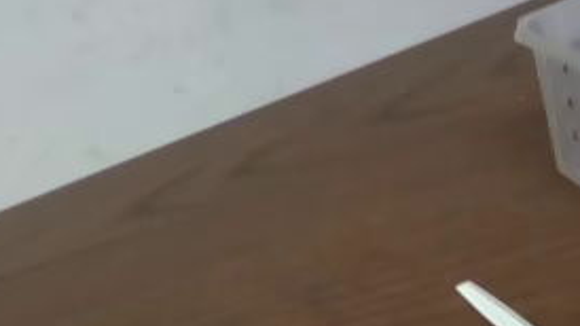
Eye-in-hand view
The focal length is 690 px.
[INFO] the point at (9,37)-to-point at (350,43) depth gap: 7.9 cm.
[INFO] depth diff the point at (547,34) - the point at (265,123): -21.2 cm.
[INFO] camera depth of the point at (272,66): 59.3 cm.
